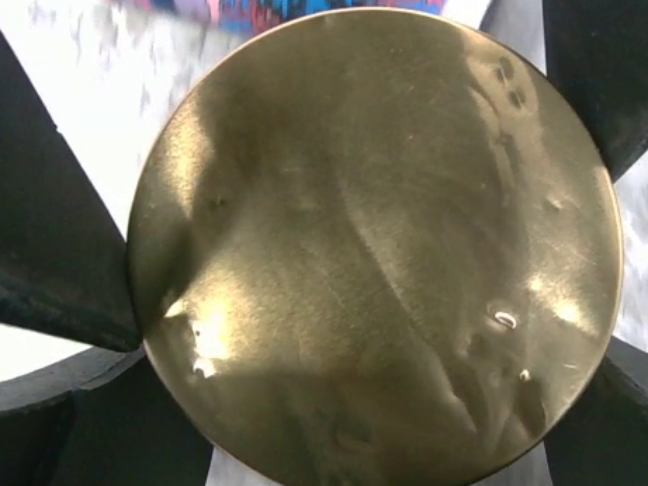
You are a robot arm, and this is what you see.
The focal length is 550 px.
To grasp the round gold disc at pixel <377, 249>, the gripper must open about 8 cm.
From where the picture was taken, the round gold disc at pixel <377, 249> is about 9 cm away.
